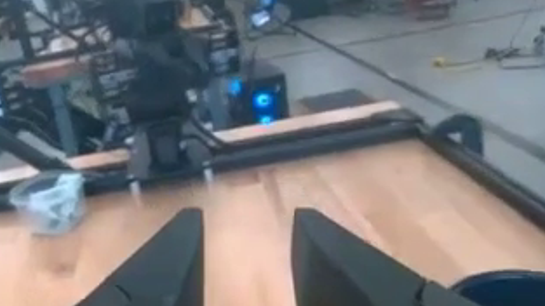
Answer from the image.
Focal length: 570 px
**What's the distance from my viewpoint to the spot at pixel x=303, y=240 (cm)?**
Depth: 10.0 cm.

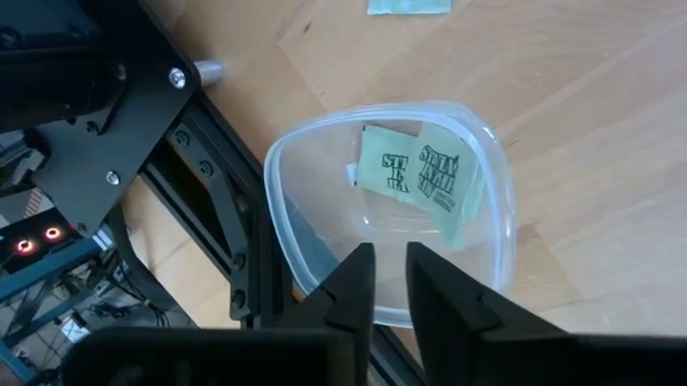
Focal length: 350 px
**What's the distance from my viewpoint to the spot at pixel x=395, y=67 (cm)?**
Depth: 15.7 cm.

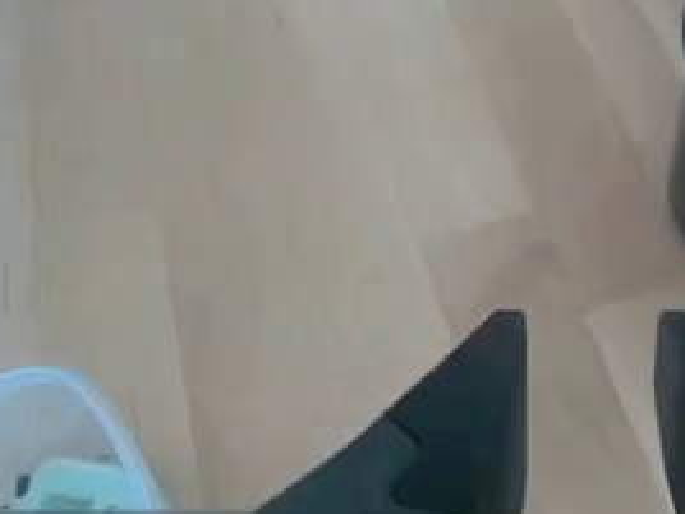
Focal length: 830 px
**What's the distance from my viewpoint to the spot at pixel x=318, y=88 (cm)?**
Depth: 36.4 cm.

